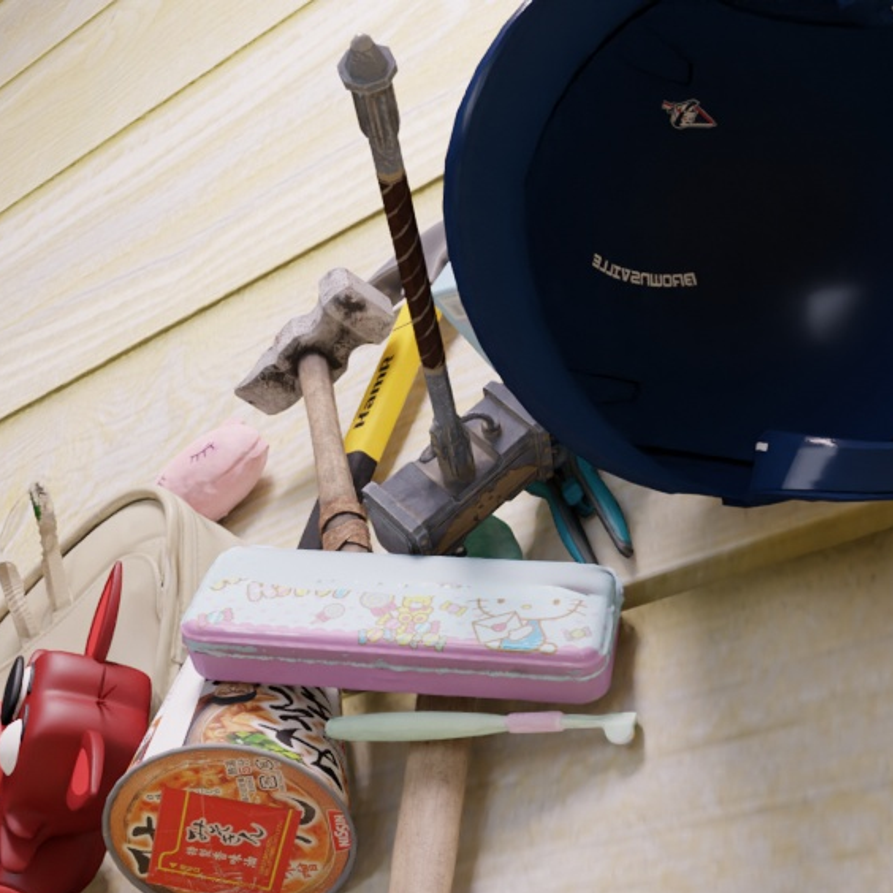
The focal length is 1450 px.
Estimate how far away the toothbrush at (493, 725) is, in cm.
68.4
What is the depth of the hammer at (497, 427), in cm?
64.1
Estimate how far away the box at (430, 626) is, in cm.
71.0
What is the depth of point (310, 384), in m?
0.834
